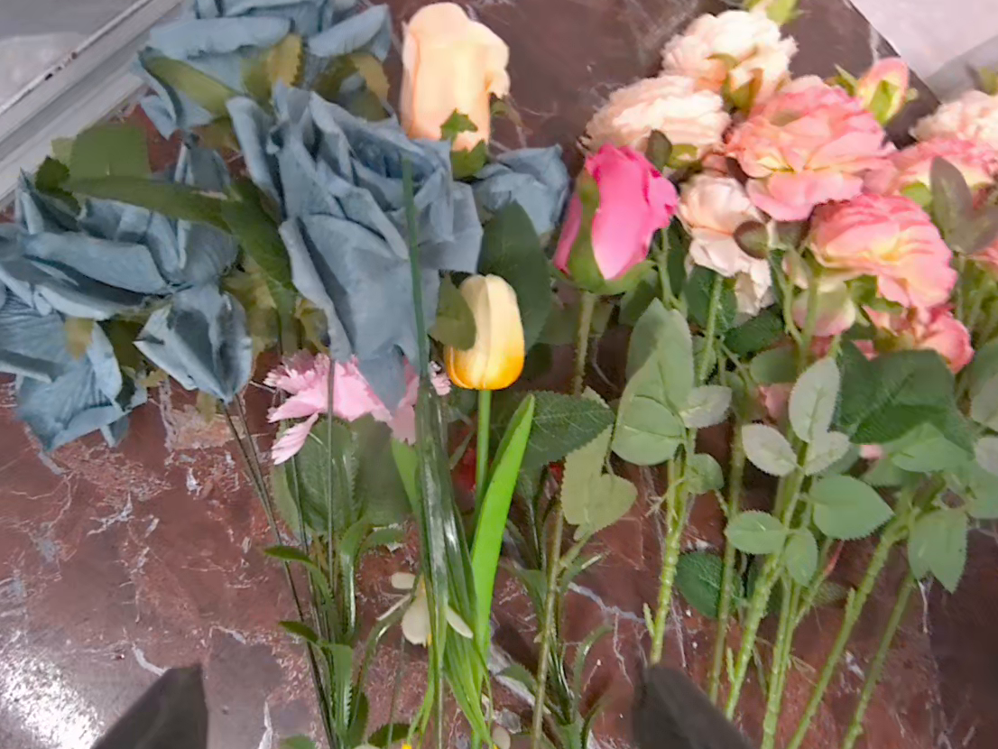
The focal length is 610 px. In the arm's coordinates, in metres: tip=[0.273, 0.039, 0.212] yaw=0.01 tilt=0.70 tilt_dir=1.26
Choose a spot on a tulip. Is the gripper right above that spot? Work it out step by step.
Tulip: pixel (481, 332)
Spot straight below the gripper: (326, 567)
Gap right in the image ≈ 0.058 m
Gap up in the image ≈ 0.085 m
Image right, in the arm's axes = (cos(yaw), sin(yaw)) = (cos(0.01), sin(0.01)) = (1.000, 0.010)
Image up, in the arm's axes = (-sin(yaw), cos(yaw)) = (-0.010, 1.000)
Move = gap right × image right + gap up × image up = 0.058 × (1.000, 0.010) + 0.085 × (-0.010, 1.000) = (0.057, 0.086) m
Target = tip + move = (0.273, 0.039) + (0.057, 0.086) = (0.330, 0.125) m
Distance to move = √(0.057² + 0.086²) = 0.103 m
Lined up (within 0.02 m)? 0.103 ≥ 0.02, so no
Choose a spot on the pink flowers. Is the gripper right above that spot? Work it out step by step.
Pink flowers: pixel (871, 389)
Spot straight below the gripper: (326, 567)
Gap right in the image ≈ 0.270 m
Gap up in the image ≈ 0.071 m
Image right, in the arm's axes = (cos(yaw), sin(yaw)) = (cos(0.01), sin(0.01)) = (1.000, 0.010)
Image up, in the arm's axes = (-sin(yaw), cos(yaw)) = (-0.010, 1.000)
Move = gap right × image right + gap up × image up = 0.270 × (1.000, 0.010) + 0.071 × (-0.010, 1.000) = (0.269, 0.074) m
Target = tip + move = (0.273, 0.039) + (0.269, 0.074) = (0.542, 0.113) m
Distance to move = √(0.269² + 0.074²) = 0.279 m
Lined up (within 0.02 m)? 0.279 ≥ 0.02, so no
